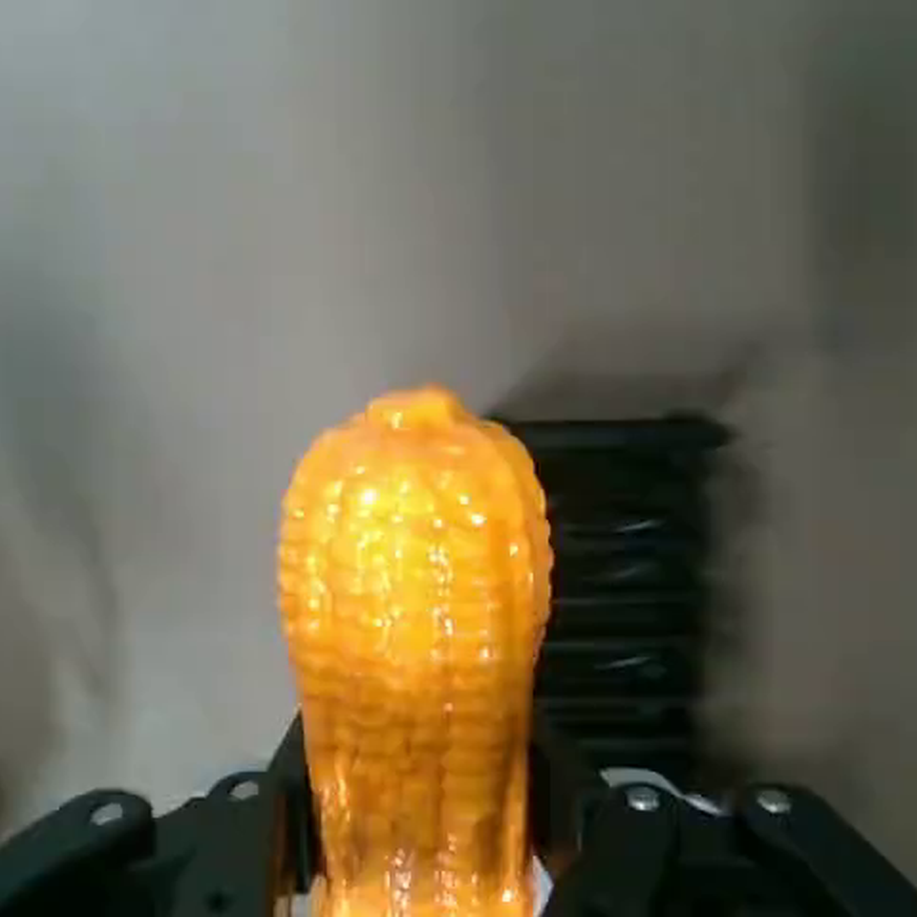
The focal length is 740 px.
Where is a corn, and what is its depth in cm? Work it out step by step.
Position in the image: (415, 568)
Endpoints: (291, 652), (535, 652)
Span in the image = 535 - 291 = 244 px
Physical span: about 3.9 cm
Depth = focal length * physical span / span in the image = 740 * 3.9 / 244 = 11.8 cm
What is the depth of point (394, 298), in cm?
41.2
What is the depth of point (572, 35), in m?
0.388
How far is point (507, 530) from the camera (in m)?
0.115
